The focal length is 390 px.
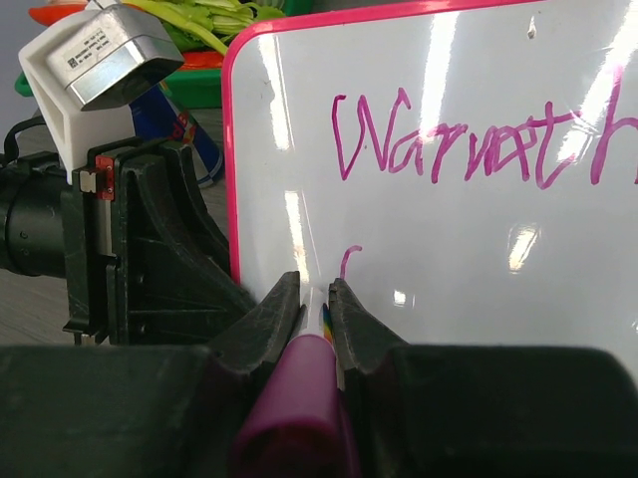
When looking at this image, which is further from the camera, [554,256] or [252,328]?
[554,256]

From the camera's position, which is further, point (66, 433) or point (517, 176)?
point (517, 176)

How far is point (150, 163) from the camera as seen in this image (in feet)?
0.57

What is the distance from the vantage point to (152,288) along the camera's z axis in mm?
195

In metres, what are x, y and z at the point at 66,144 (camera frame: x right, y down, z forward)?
(-0.106, -0.039, 0.161)

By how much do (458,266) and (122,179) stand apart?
0.15 m

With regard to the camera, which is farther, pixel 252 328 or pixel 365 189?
pixel 365 189

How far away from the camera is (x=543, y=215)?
0.530ft

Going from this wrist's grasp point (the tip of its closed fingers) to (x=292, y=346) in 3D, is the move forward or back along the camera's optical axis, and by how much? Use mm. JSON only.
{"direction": "back", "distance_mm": 60}

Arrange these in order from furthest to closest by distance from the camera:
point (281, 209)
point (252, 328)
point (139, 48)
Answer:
point (281, 209) → point (139, 48) → point (252, 328)

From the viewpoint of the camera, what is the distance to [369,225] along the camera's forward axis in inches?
7.45

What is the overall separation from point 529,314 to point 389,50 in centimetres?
13.1

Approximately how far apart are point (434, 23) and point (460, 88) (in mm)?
29

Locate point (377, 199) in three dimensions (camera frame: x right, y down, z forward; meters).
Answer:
(0.027, -0.018, 0.185)

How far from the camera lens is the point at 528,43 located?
0.15 metres

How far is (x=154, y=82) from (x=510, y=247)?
0.18 meters

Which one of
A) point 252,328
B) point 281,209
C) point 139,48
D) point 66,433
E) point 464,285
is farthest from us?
point 281,209

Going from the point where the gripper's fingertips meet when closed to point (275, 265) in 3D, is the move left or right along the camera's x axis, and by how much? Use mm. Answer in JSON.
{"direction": "left", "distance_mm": 22}

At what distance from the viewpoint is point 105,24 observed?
153 mm

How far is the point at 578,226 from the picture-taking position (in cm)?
15.8

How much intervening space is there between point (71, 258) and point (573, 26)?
22.9 centimetres

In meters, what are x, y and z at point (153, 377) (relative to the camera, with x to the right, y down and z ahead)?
(-0.014, 0.012, 0.032)

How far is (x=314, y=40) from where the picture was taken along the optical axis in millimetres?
181

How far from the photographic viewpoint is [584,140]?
0.15m

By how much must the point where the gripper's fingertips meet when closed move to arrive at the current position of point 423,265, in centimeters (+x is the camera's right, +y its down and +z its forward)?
(5.1, -0.5, 3.4)

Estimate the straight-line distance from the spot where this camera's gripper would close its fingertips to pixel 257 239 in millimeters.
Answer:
73

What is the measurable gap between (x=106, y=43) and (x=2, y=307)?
41.1cm
